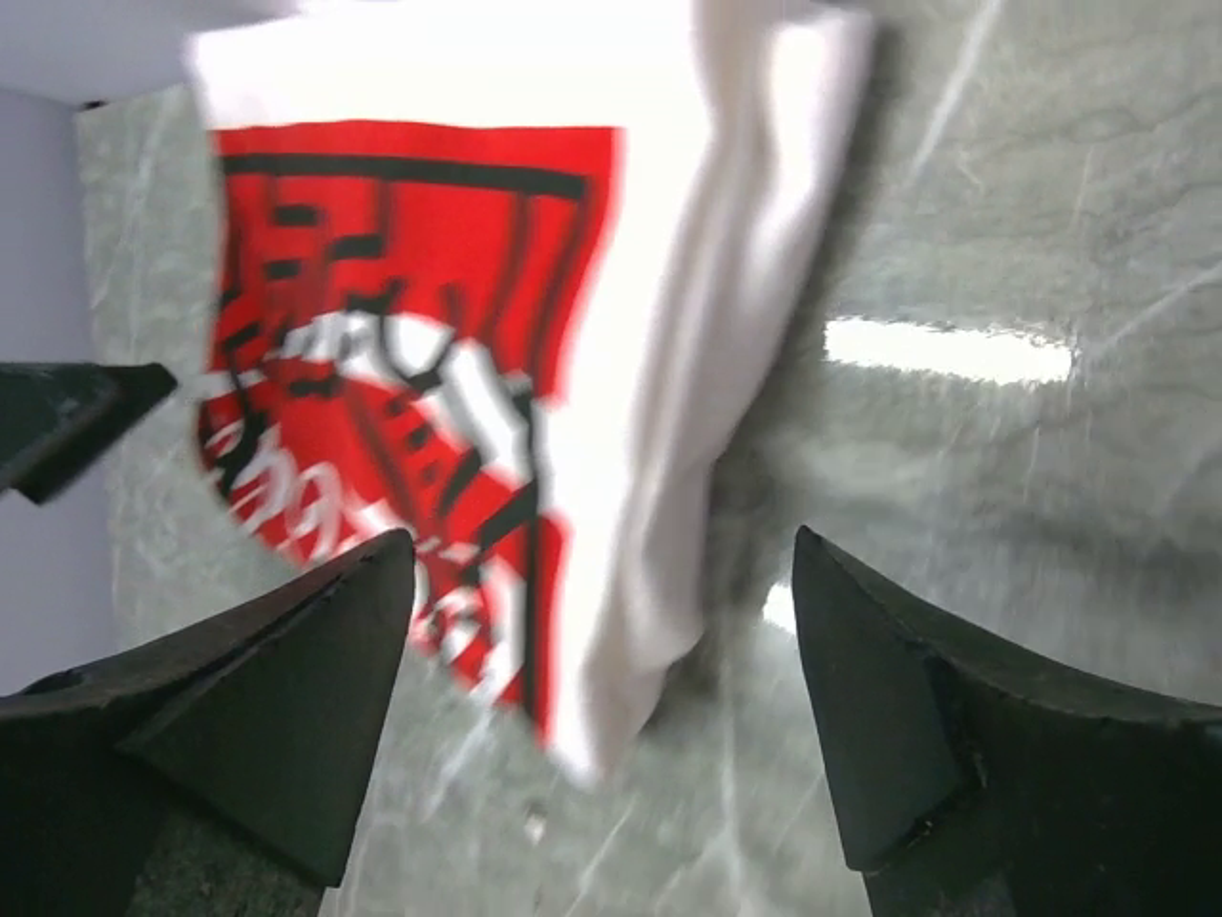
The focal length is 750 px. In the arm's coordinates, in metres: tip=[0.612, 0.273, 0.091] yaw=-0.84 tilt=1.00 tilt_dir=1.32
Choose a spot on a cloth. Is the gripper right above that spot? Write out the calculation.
Cloth: at (524, 224)
Where the gripper would land: (767, 507)
Gap right in the picture ≈ -0.052 m
Gap up in the picture ≈ 0.074 m
Picture right, in the arm's axes = (cos(yaw), sin(yaw)) = (cos(-0.84), sin(-0.84)) = (0.667, -0.745)
Picture up, in the arm's axes = (-sin(yaw), cos(yaw)) = (0.745, 0.667)
Move = gap right × picture right + gap up × picture up = -0.052 × (0.667, -0.745) + 0.074 × (0.745, 0.667) = (0.020, 0.088) m
Goal = tip + move = (0.612, 0.273) + (0.020, 0.088) = (0.632, 0.361) m
Length of the move = √(0.020² + 0.088²) = 0.090 m
Lined up (within 0.02 m)? 0.090 ≥ 0.02, so no
